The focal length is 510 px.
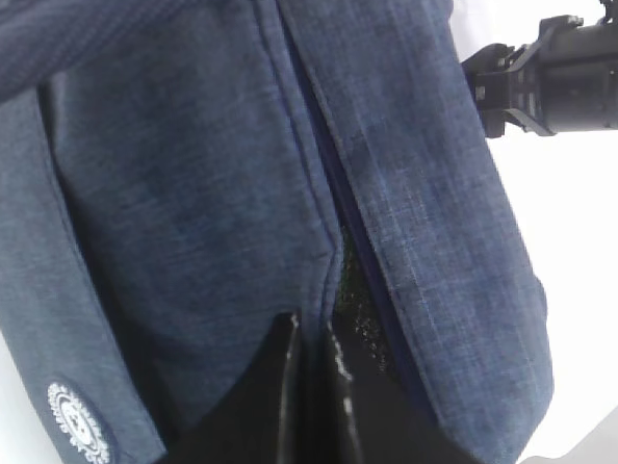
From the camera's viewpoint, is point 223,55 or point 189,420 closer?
point 223,55

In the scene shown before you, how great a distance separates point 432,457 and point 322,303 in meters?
0.043

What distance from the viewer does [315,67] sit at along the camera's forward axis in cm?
10.7

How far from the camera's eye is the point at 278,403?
87mm

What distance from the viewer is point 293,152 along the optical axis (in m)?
0.105

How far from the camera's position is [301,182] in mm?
106

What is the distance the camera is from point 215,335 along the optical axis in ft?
0.421

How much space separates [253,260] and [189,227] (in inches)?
0.70

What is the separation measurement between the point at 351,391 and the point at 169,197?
0.199 feet

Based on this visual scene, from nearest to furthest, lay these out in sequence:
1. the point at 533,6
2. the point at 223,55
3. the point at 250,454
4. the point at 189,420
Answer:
the point at 250,454 < the point at 223,55 < the point at 189,420 < the point at 533,6

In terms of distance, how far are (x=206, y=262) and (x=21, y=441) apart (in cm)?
14.1

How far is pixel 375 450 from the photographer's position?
2.89 inches

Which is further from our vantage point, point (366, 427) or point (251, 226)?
point (251, 226)

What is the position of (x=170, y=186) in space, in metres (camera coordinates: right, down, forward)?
(-0.032, -0.011, 0.118)

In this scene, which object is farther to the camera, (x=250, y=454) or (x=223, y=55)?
(x=223, y=55)

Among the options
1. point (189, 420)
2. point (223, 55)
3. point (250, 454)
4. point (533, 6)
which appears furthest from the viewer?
point (533, 6)

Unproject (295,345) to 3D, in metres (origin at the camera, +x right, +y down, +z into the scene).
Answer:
(-0.003, 0.023, 0.105)

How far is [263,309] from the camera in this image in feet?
0.389

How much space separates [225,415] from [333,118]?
6.3 cm

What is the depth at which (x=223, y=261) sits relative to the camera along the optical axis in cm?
11.9

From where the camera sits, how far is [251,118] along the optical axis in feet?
0.345

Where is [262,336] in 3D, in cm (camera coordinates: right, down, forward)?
(-1.1, 2.5, 12.1)
